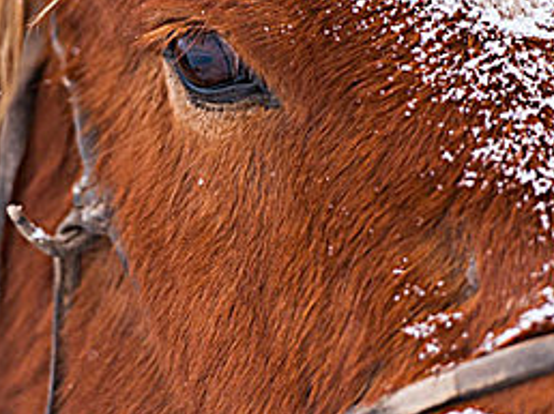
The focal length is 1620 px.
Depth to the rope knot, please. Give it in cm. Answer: 65.7 centimeters
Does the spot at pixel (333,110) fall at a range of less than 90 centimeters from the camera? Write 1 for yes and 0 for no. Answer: 1
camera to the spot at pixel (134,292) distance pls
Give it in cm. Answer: 63.7 centimeters
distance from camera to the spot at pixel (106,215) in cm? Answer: 64.7 centimeters
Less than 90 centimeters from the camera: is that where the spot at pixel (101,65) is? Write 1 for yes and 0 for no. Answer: 1
